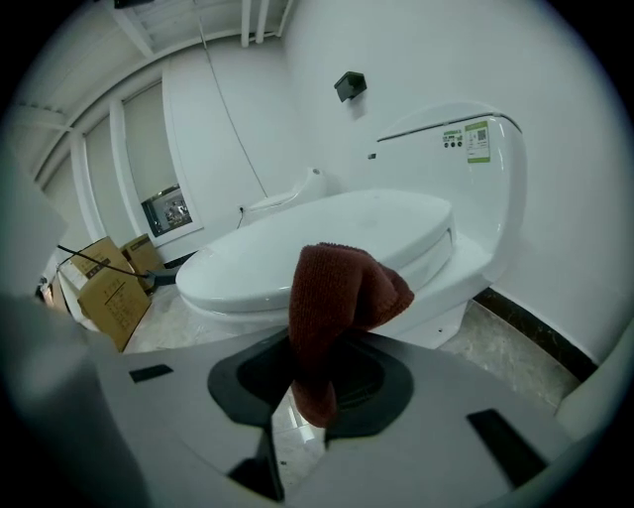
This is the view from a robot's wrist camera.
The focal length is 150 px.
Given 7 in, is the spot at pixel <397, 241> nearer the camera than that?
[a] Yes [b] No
[a] Yes
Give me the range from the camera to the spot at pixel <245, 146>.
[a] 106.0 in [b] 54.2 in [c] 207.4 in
[b] 54.2 in
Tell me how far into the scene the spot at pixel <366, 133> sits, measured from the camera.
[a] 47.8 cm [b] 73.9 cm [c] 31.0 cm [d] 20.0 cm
[b] 73.9 cm
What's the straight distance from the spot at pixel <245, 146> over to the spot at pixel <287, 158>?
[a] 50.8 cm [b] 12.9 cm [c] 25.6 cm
[a] 50.8 cm
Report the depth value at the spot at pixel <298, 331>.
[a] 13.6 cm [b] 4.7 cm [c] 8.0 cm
[c] 8.0 cm
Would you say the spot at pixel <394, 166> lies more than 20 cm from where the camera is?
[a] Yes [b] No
[a] Yes
